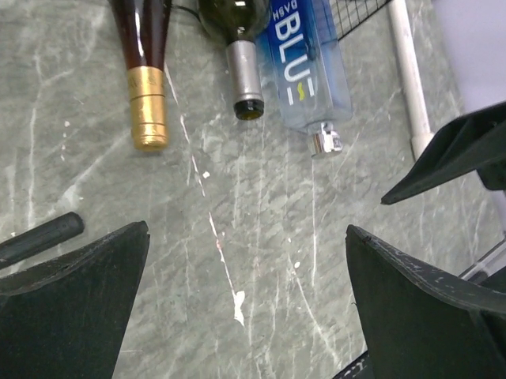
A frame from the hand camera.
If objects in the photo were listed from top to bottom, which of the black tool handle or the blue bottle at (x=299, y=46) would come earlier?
The blue bottle
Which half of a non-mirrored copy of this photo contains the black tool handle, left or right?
Left
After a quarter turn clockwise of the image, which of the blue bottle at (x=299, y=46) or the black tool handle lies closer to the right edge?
The blue bottle
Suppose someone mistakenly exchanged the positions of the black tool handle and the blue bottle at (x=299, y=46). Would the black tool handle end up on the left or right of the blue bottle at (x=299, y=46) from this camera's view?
Right
